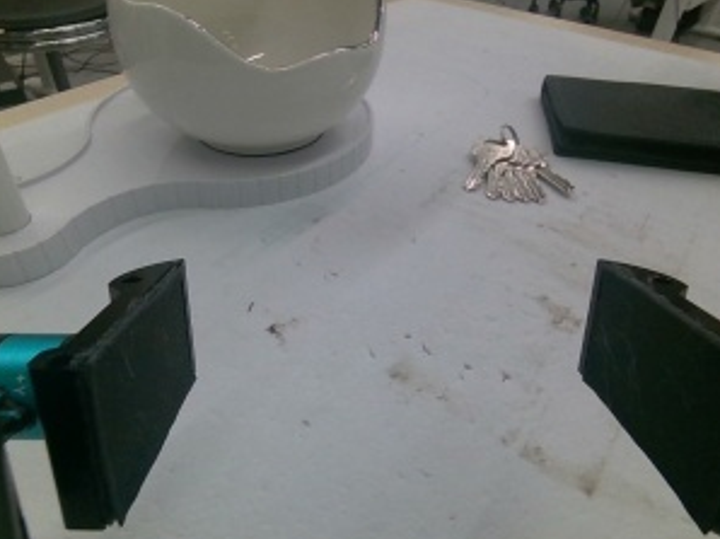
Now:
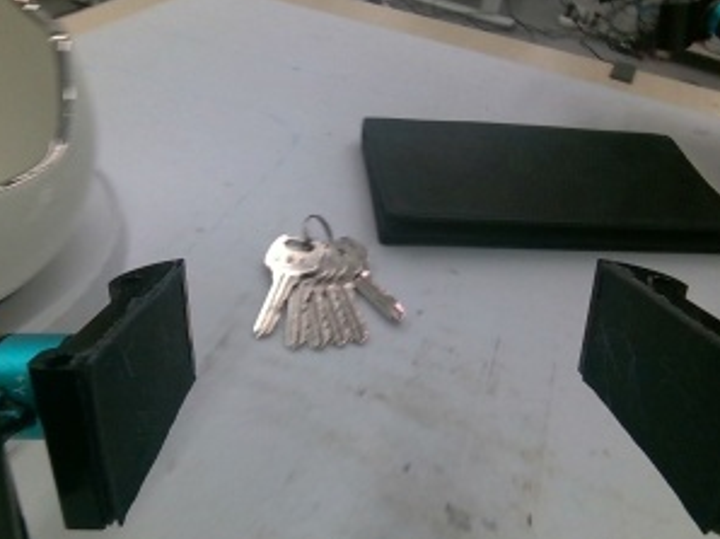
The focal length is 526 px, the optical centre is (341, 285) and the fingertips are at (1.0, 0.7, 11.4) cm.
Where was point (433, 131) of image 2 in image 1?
[602, 86]
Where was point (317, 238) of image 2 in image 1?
[510, 138]
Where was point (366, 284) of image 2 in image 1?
[544, 170]
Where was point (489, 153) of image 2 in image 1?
[650, 103]
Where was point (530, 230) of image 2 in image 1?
[681, 154]
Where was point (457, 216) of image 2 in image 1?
[620, 134]
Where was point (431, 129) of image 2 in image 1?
[600, 85]
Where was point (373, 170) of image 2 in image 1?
[550, 108]
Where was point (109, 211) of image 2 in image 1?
[365, 119]
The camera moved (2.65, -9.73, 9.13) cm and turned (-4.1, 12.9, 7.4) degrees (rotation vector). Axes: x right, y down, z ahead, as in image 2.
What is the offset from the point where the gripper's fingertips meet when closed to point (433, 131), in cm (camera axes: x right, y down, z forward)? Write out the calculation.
In image 1: (602, 86)
Lens distortion: small
With the camera's turn undone = (602, 86) rotated by (4.1, -12.9, -7.4) degrees = (445, 35)
Shift in y = 35 − 131 = -96 px
Pixels from centre = 35 − 285 = -250 px
Depth = (focal length × move down − pixels from centre × move ahead) ÷ shift = (526 × (-9.73) − (-250) × 9.13) ÷ (-96) = (-5117.98 − (-2282.5)) ÷ (-96) = -2835.48 ÷ (-96) = 29.5 cm
Right of the camera = (x − centre x) × depth ÷ focal length = (433 − 341) × 29.5 ÷ 526 = 5.2 cm
Down from the camera = (y − centre y) × depth ÷ focal length = (131 − 285) × 29.5 ÷ 526 = -8.6 cm
Offset = (right, down, depth) − fingertips = (5.2, -8.6, 29.5) − (1.0, 0.7, 11.4) = (4.2, -9.3, 18.1) cm
Between the fingers? no
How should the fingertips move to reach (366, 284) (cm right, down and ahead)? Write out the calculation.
In image 1: (544, 170)
Lens distortion: small
With the camera's turn undone = (544, 170) rotated by (4.1, -12.9, -7.4) degrees = (402, 120)
Shift in y = 120 − 284 = -164 px
Pixels from centre = 120 − 285 = -165 px
Depth = (focal length × move down − pixels from centre × move ahead) ÷ shift = (526 × (-9.73) − (-165) × 9.13) ÷ (-164) = (-5117.98 − (-1506.45)) ÷ (-164) = -3611.53 ÷ (-164) = 22.0 cm
Right of the camera = (x − centre x) × depth ÷ focal length = (366 − 341) × 22.0 ÷ 526 = 1.0 cm
Down from the camera = (y − centre y) × depth ÷ focal length = (284 − 285) × 22.0 ÷ 526 = 0.0 cm
Offset = (right, down, depth) − fingertips = (1.0, 0.0, 22.0) − (1.0, 0.7, 11.4) = (0.0, -0.7, 10.6) cm
Between the fingers? no
